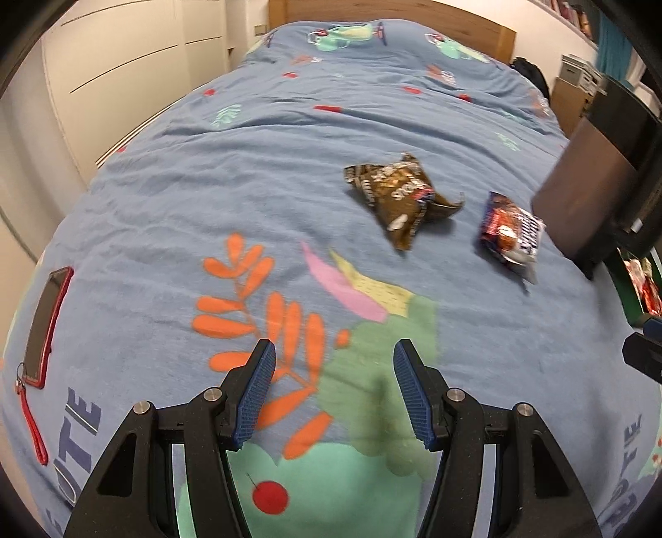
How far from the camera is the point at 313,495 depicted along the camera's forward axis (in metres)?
0.102

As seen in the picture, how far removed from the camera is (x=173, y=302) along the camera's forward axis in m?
0.161

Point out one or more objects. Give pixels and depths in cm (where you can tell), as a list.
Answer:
- crumpled brown pack [399, 195]: 18.3 cm
- green tray [627, 298]
- red case [43, 323]
- tall dark cylindrical bin [600, 186]
- red-and-silver pack [511, 234]: 17.2 cm

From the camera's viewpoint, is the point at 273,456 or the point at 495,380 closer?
the point at 273,456

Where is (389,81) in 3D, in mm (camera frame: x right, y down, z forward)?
(146, -511, 496)

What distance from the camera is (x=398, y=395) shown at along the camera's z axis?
13.6 cm

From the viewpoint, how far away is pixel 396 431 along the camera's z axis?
12.4 cm

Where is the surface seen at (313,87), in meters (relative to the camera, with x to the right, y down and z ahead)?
(-0.041, -0.416, 0.436)

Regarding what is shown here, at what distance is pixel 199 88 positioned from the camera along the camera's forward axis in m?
0.530

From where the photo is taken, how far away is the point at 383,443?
0.396 feet

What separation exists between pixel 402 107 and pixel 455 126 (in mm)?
99

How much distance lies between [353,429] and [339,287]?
0.092 meters

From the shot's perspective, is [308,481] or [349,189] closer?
[308,481]

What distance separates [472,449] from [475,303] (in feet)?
0.456

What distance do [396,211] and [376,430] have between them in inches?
5.99

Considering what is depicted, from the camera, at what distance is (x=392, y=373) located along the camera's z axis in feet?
0.472

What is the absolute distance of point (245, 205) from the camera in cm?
21.1

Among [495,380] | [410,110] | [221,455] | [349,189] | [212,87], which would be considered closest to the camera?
[221,455]
